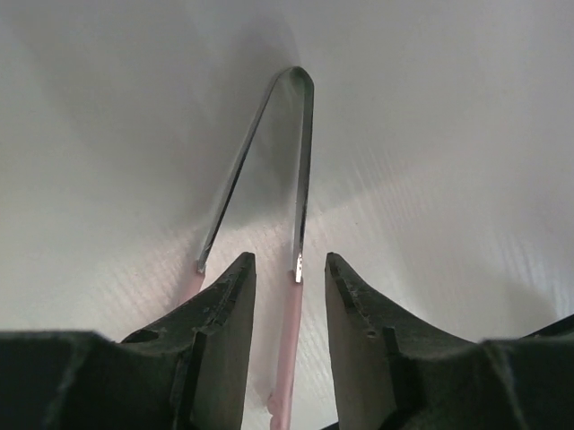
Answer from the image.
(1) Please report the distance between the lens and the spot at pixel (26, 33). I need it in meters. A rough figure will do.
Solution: approximately 0.13m
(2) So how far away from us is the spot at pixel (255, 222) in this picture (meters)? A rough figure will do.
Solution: approximately 0.17m
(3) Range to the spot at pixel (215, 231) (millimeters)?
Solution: approximately 164mm
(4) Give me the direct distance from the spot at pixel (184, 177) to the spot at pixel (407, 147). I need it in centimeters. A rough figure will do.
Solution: approximately 9cm
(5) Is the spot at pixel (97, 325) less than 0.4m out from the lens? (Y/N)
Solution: Y
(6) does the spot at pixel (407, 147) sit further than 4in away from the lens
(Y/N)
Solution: Y
